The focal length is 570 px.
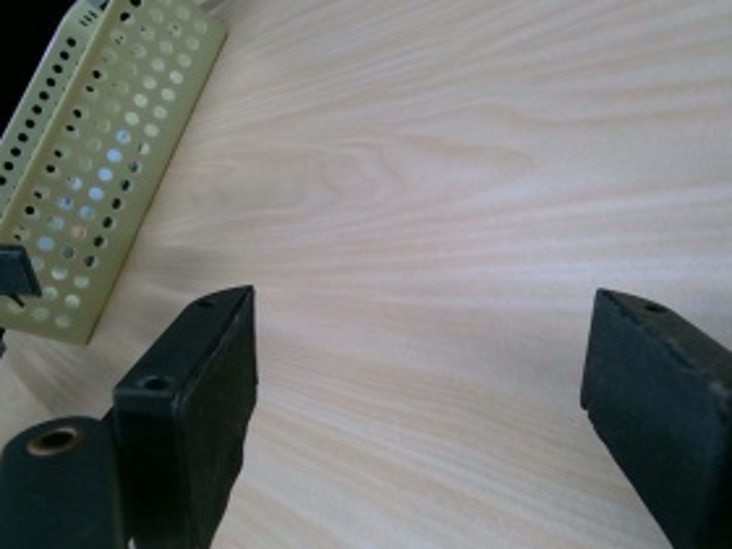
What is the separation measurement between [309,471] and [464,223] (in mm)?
103

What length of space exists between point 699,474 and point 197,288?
0.284 meters

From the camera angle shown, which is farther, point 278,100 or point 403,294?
point 278,100

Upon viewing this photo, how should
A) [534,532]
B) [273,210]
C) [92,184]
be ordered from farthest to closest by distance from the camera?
1. [92,184]
2. [273,210]
3. [534,532]

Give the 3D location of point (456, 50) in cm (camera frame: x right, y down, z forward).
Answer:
(3.7, -9.2, 23.6)

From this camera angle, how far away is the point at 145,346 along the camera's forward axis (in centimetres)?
33.8

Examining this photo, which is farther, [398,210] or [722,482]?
[398,210]

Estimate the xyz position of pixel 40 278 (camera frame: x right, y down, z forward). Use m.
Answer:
(-0.217, 0.003, 0.377)

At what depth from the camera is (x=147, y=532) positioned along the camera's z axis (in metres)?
0.070

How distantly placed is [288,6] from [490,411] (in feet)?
1.066

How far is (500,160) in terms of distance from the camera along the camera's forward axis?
0.194 meters

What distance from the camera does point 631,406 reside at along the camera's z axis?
8.5 cm

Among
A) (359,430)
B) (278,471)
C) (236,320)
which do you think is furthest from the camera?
(278,471)

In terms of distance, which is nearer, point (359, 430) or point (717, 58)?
point (717, 58)

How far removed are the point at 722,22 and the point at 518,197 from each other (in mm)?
72

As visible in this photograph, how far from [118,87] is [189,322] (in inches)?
14.66

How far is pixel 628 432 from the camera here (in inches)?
3.37

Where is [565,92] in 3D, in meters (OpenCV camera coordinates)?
(0.065, -0.059, 0.186)

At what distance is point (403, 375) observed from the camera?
0.616ft

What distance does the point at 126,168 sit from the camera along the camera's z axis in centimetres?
40.7

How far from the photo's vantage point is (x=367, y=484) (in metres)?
0.180

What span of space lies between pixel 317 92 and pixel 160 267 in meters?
0.153

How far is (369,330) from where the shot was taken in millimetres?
207
